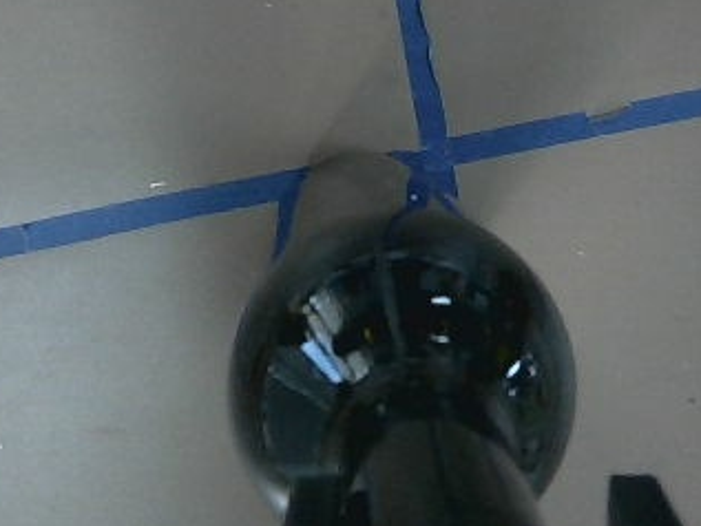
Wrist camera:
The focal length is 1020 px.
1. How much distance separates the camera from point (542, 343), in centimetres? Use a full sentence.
From where the picture was taken, point (542, 343) is about 20.1 cm away.
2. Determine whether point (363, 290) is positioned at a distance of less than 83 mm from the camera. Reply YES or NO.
NO
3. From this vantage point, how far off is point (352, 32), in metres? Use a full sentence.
The camera sees point (352, 32) at a depth of 0.343 m.
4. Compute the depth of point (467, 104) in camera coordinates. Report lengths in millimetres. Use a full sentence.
Measured from the camera, point (467, 104) is 350 mm away.
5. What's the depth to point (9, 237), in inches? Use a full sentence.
Point (9, 237) appears at a camera distance of 13.9 in.
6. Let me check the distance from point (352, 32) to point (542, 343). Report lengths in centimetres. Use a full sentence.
The 3D distance between point (352, 32) and point (542, 343) comes to 17.4 cm.
